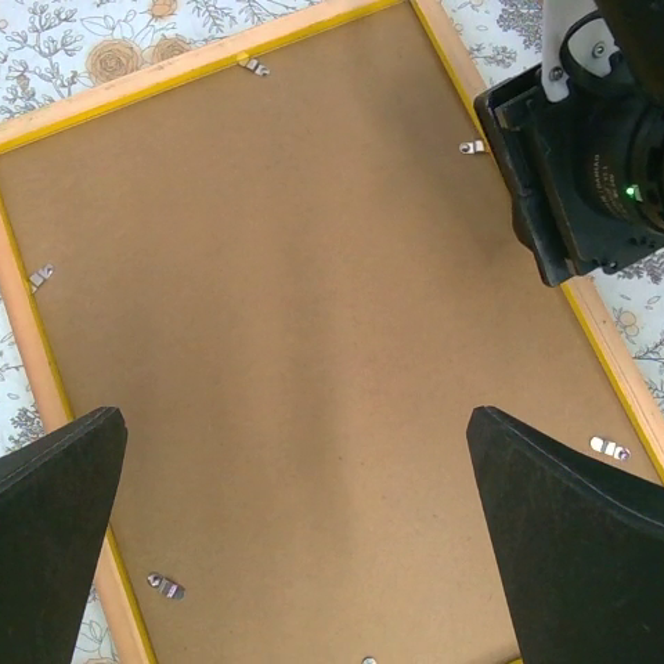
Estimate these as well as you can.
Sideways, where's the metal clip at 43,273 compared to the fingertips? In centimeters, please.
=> 17.0 centimeters left
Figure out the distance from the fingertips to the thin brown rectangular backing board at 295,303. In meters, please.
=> 0.231 meters
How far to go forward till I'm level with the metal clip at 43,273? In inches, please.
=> 7.8 inches
